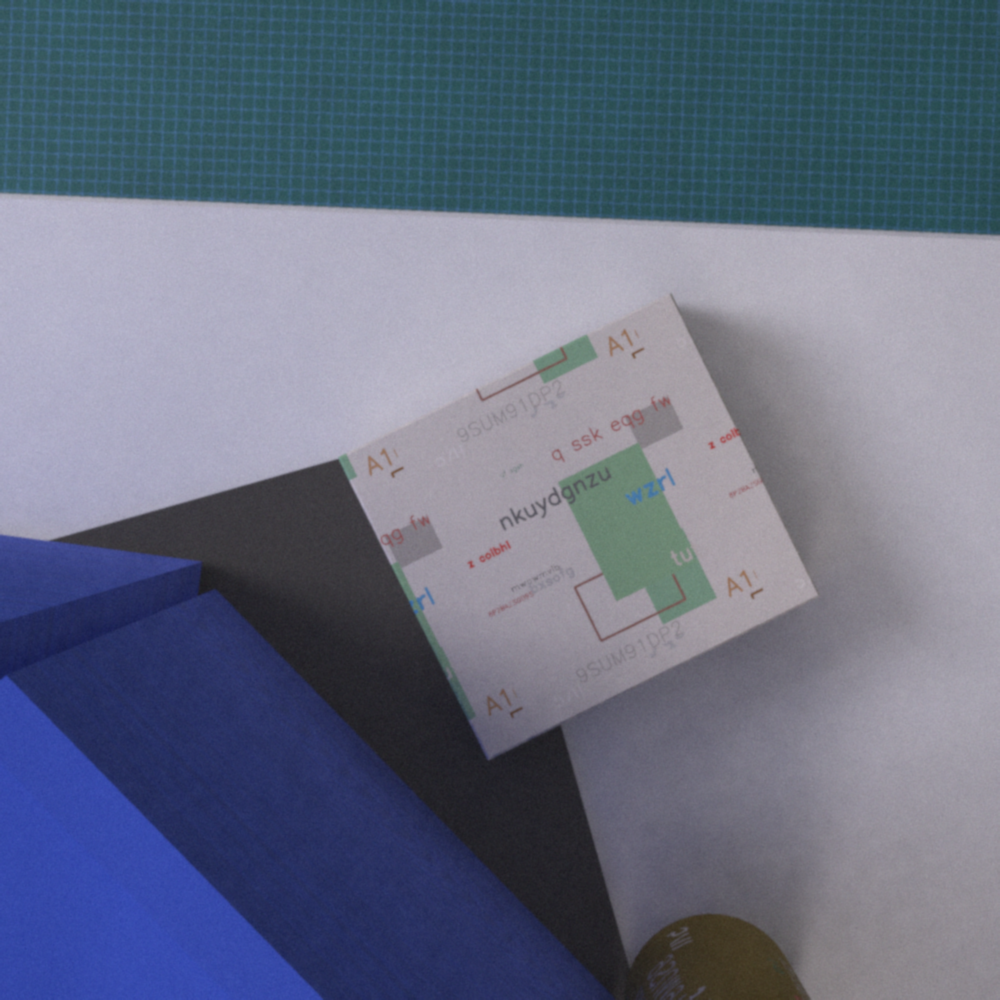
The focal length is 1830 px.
Compute the norm of the vector from the surface at (475, 672) to the box located at (579, 526). Reply in plain English.

The surface at (475, 672) and the box located at (579, 526) sit about 2.4 inches from each other.

Say the depth of the surface at (112, 678). Reply in plain English.

From the viewpoint of this photo, the surface at (112, 678) is 17.1 inches away.

What is the direct line distance between the surface at (546, 632) and the surface at (112, 678)? Reply in plain English.

The 3D distance between the surface at (546, 632) and the surface at (112, 678) comes to 8.2 inches.

Camera distance of the box located at (579, 526)? Reply in plain English.

Looking through the camera, the box located at (579, 526) is about 24.1 inches away.

Please report the distance between the lens and the surface at (475, 672). Reply in plain English.

Judging by eye, the surface at (475, 672) is 24.1 inches from the camera.

Camera distance of the surface at (920, 820)? Reply in plain English.

The depth of the surface at (920, 820) is 25.4 inches.

distance camera the surface at (399, 12)
Reply in plain English.

The surface at (399, 12) has a depth from the camera of 58.3 inches.

What's the z-distance of the surface at (736, 6) from the camera? Reply in plain English.

In this image, the depth of the surface at (736, 6) is roughly 58.3 inches.

